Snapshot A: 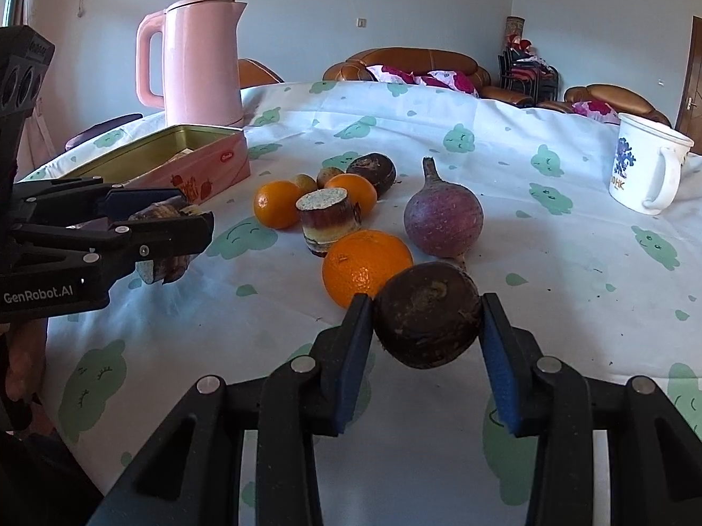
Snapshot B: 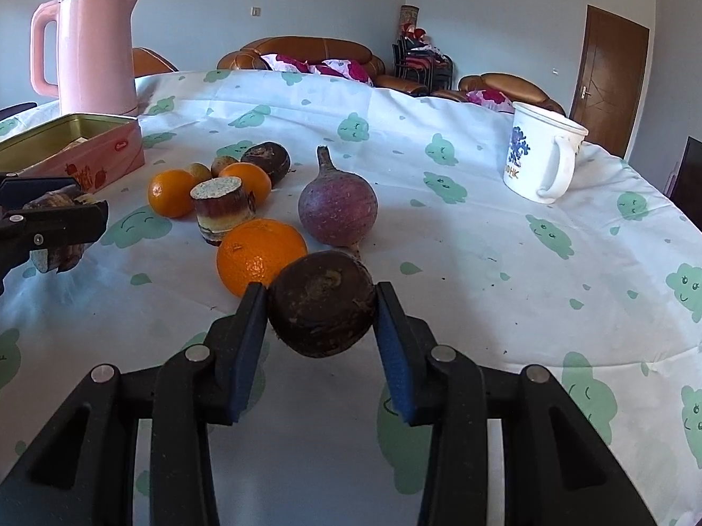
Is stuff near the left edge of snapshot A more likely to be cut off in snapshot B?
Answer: yes
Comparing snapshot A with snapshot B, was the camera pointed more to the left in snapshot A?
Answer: yes
